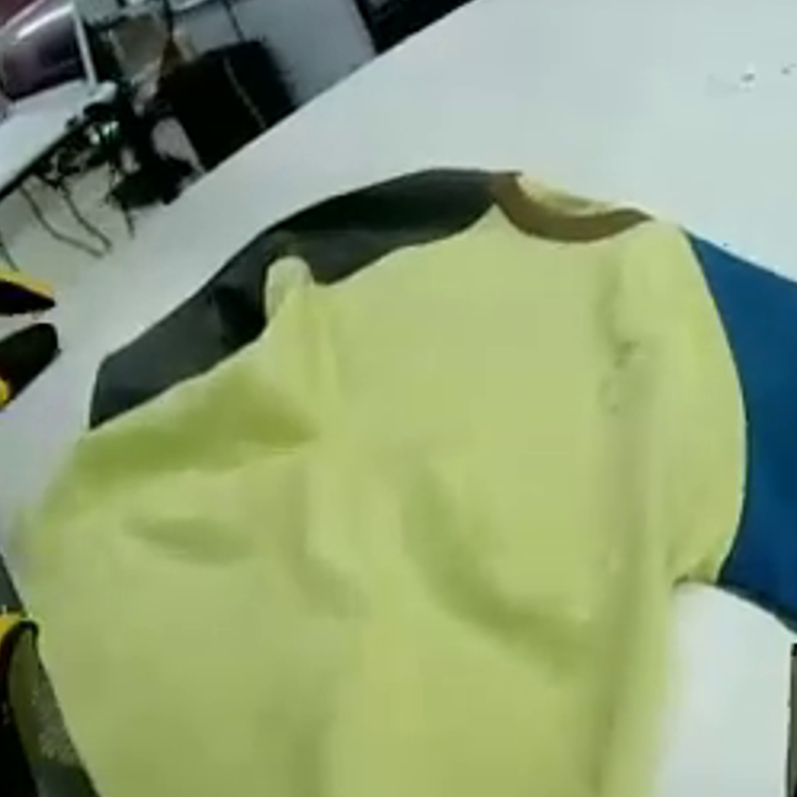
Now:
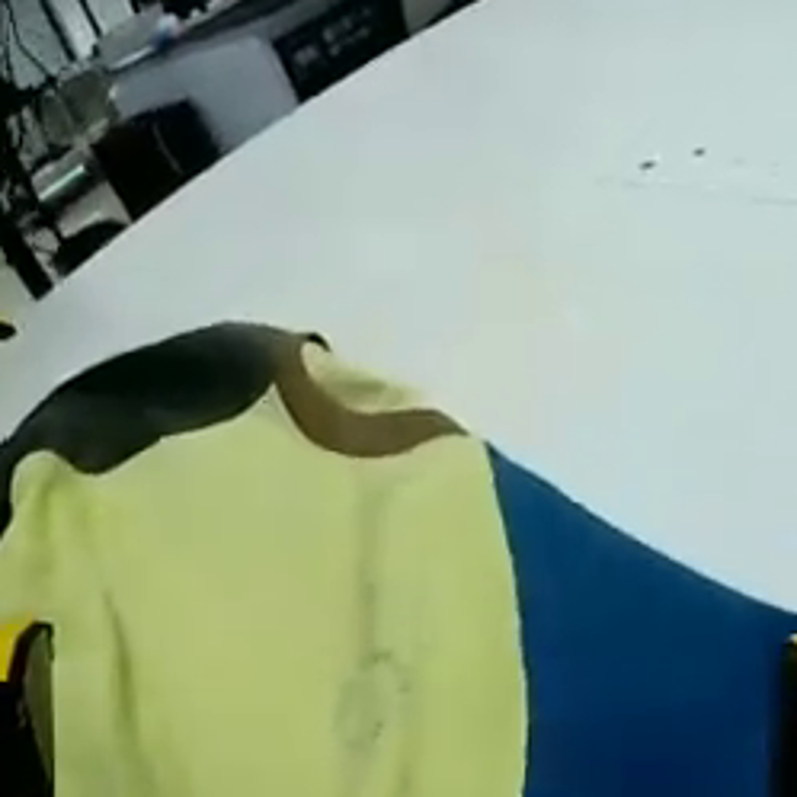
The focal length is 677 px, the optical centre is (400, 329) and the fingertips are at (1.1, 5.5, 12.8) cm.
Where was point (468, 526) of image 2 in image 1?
[673, 276]
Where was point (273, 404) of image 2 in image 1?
[496, 218]
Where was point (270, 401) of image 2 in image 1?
[493, 217]
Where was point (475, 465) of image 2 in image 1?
[674, 240]
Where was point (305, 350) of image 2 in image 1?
[519, 180]
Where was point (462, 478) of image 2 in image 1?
[664, 248]
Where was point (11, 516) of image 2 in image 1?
[266, 311]
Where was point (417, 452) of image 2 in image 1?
[625, 235]
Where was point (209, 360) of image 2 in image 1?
[425, 196]
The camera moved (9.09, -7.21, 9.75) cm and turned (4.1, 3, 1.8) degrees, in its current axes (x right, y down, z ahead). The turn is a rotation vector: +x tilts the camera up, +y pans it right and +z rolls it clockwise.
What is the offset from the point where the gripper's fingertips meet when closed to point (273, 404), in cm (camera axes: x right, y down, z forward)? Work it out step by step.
Same point in image 1: (496, 218)
Lens distortion: small
With the camera's turn undone = (496, 218) rotated by (-4.1, -3, -1.8) degrees = (457, 265)
Disparity in x = 457 - 273 = 184 px
Pixels from centre = 457 - 400 = 57 px
Depth = (focal length * move right - pixels from centre * move ahead) / disparity = (677 * 9.09 - 57 * 9.75) / 184 = (6153.93 - 555.75) / 184 = 5598.18 / 184 = 30.4 cm
Right of the camera = (x - centre x) * depth / focal length = (273 - 400) * 30.4 / 677 = -5.7 cm
Down from the camera = (y - centre y) * depth / focal length = (404 - 329) * 30.4 / 677 = 3.4 cm
From the fingertips = (right, down, depth) - fingertips = (-5.7, 3.4, 30.4) - (1.1, 5.5, 12.8) = (-6.8, -2.1, 17.6) cm
Between the fingers? no
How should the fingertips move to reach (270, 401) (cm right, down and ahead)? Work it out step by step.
Same point in image 1: (493, 217)
Lens distortion: small
With the camera's turn undone = (493, 217) rotated by (-4.1, -3, -1.8) degrees = (454, 265)
Disparity in x = 454 - 270 = 184 px
Pixels from centre = 454 - 400 = 54 px
Depth = (focal length * move right - pixels from centre * move ahead) / disparity = (677 * 9.09 - 54 * 9.75) / 184 = (6153.93 - 526.5) / 184 = 5627.43 / 184 = 30.6 cm
Right of the camera ~ -6.0 cm
Down from the camera ~ 3.3 cm
From the fingertips = (right, down, depth) - fingertips = (-6.0, 3.3, 30.6) - (1.1, 5.5, 12.8) = (-7.1, -2.2, 17.8) cm
Between the fingers? no
